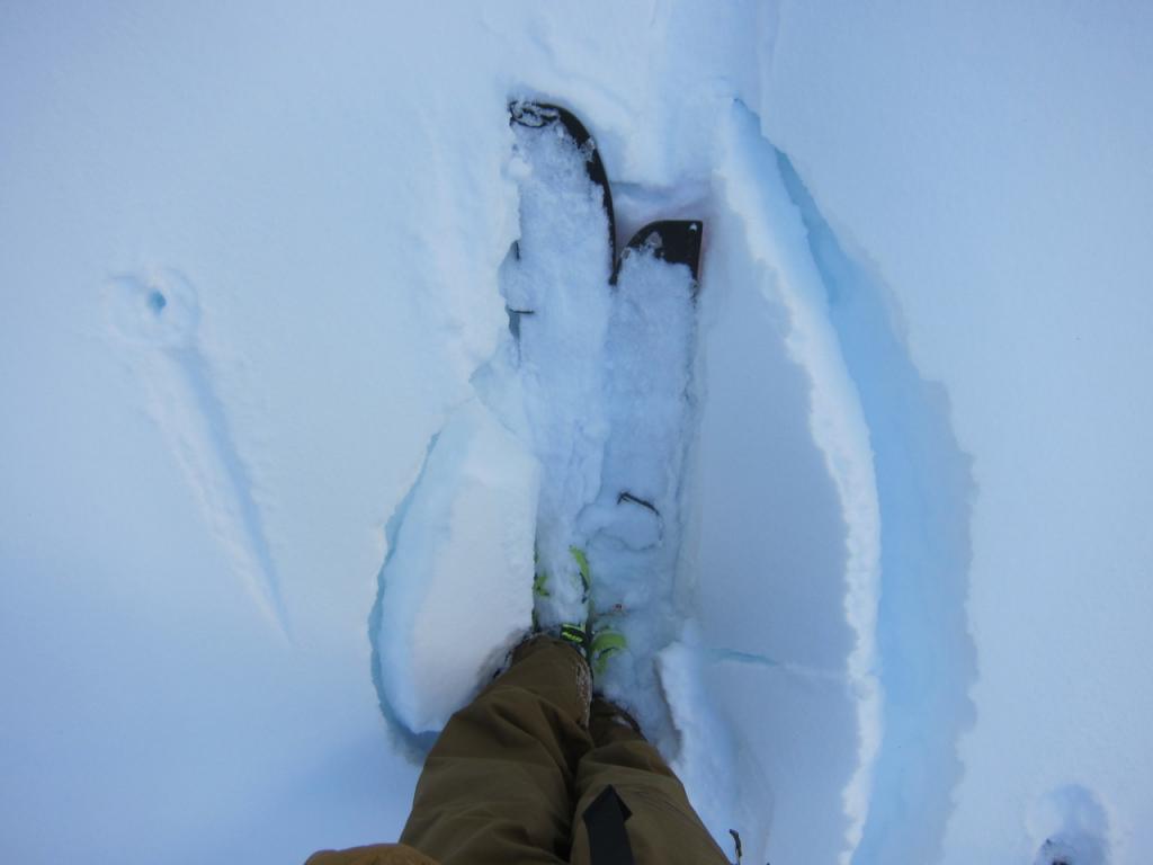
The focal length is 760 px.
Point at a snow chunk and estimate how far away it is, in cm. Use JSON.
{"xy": [458, 571], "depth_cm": 111.3}
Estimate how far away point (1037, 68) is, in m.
0.95
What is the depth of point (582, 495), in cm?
133.0
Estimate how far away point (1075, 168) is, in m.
0.96
